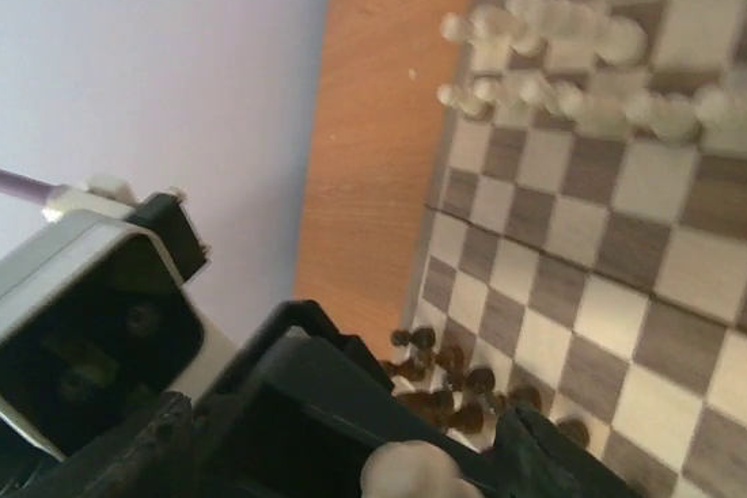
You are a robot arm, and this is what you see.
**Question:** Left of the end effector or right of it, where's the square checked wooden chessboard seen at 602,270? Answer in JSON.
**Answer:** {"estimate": "right"}

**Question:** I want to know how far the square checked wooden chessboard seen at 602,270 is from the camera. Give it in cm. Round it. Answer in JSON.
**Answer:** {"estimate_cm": 23}

